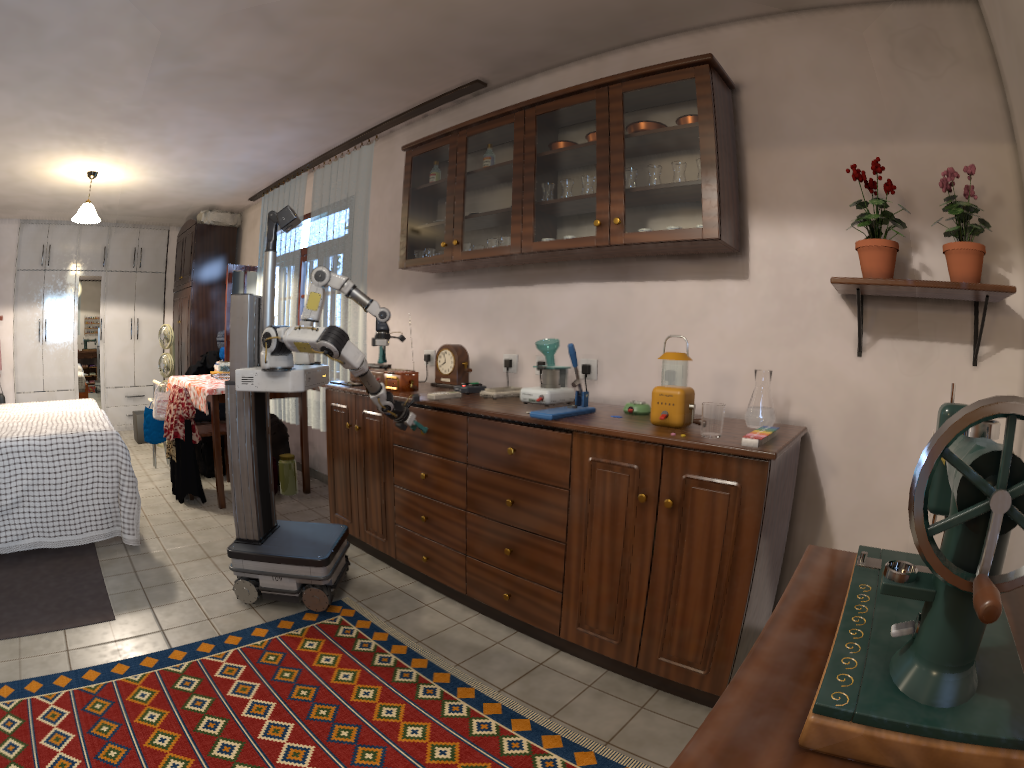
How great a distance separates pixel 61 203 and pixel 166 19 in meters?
3.562

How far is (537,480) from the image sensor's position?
64.86 inches

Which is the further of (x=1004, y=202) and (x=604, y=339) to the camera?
(x=604, y=339)

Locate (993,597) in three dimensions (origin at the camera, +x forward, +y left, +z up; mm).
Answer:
(213, -313, -139)

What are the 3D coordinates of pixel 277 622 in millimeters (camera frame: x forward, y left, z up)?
(1698, 894, -909)

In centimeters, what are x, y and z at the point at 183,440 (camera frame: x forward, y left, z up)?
(279.4, 205.8, -35.4)

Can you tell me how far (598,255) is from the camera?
6.422ft

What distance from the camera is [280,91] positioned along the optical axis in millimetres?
2221

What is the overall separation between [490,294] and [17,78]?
2.744 metres

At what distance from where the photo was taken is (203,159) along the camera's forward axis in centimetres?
306.0

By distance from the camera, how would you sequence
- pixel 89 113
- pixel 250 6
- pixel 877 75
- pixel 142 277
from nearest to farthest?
pixel 877 75 → pixel 250 6 → pixel 89 113 → pixel 142 277

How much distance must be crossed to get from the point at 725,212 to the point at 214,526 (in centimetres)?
294.0

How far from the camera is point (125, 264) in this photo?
462.6 cm

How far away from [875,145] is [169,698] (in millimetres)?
2833

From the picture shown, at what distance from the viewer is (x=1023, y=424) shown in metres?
1.028

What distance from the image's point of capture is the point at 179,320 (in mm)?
4645

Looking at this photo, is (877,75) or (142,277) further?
(142,277)

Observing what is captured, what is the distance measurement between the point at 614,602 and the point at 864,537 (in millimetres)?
871

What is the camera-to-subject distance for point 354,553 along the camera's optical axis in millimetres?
2433

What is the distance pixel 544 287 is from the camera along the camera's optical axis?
2.222 m

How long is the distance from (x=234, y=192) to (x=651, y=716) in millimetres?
4792

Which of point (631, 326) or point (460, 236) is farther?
point (460, 236)

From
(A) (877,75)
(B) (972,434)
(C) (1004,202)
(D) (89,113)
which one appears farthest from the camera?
(D) (89,113)
